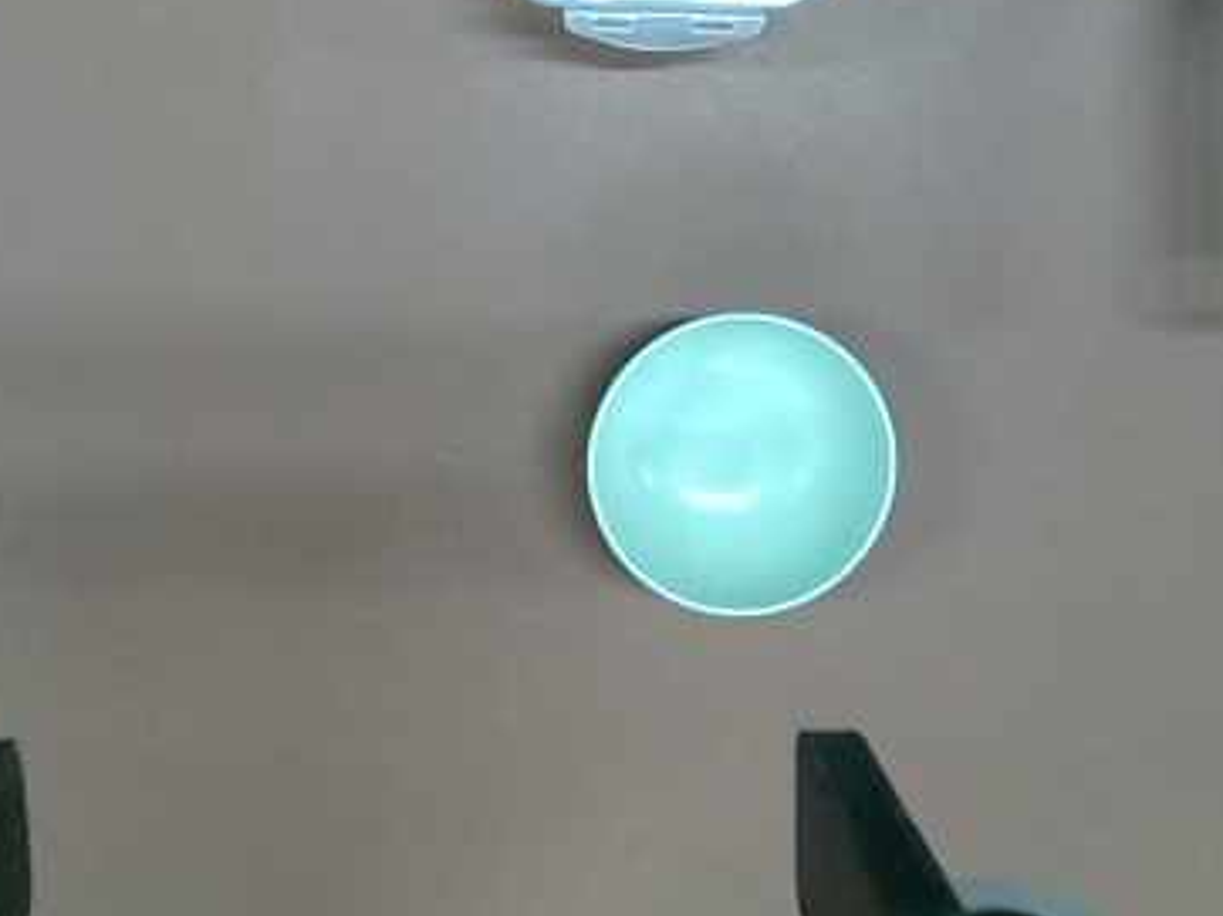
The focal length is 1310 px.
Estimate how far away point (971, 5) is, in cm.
60.0
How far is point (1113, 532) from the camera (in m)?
0.618
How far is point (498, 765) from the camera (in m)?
0.632
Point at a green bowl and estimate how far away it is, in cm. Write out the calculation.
Pixel: (741, 468)
Opposite edges: (586, 466), (896, 466)
Span in the image = 896 - 586 = 310 px
Real span ≈ 13.8 cm
Distance = focal length × real span / span in the image = 1310 × 13.8 / 310 = 58.3 cm
